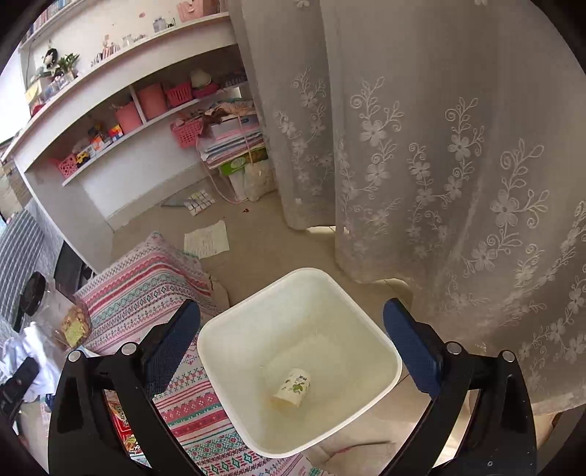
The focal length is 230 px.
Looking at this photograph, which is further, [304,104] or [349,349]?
[304,104]

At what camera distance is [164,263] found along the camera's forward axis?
0.41 meters

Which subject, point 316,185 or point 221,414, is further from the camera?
point 316,185

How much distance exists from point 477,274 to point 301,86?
478mm

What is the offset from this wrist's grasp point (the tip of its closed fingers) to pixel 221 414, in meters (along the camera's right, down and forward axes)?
(-0.092, 0.183, 0.079)

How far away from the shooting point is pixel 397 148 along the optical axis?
29.3 centimetres

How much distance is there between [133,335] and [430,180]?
56.9cm

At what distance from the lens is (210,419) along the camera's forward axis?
202 mm

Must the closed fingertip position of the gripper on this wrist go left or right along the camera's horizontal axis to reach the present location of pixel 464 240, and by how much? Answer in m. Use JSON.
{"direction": "right", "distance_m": 0.226}

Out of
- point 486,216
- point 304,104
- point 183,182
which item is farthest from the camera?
point 183,182

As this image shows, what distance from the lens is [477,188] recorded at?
21.0 centimetres

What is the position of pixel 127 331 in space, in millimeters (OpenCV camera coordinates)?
(-295, 164, 296)

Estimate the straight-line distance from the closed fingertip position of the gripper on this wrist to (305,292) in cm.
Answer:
22.6

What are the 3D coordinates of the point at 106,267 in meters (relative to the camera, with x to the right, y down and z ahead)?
(-0.865, 0.132, 0.776)

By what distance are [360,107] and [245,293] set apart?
557 millimetres

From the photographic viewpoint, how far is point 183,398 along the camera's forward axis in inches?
8.72

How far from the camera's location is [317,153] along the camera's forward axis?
532 mm

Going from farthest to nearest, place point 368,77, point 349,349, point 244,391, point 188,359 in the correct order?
point 349,349 → point 244,391 → point 188,359 → point 368,77

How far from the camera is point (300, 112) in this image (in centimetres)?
45.7

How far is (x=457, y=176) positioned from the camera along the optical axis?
0.884 feet

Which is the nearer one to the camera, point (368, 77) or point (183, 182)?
point (368, 77)

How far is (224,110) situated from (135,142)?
545mm

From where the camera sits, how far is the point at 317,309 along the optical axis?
37.9cm

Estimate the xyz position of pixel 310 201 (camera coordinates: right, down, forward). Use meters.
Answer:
(0.048, -0.110, 0.647)

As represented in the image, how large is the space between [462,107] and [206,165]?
0.76m

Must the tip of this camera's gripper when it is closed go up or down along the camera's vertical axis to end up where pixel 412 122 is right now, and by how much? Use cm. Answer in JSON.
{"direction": "up", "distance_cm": 20.1}

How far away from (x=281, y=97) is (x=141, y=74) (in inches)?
17.49
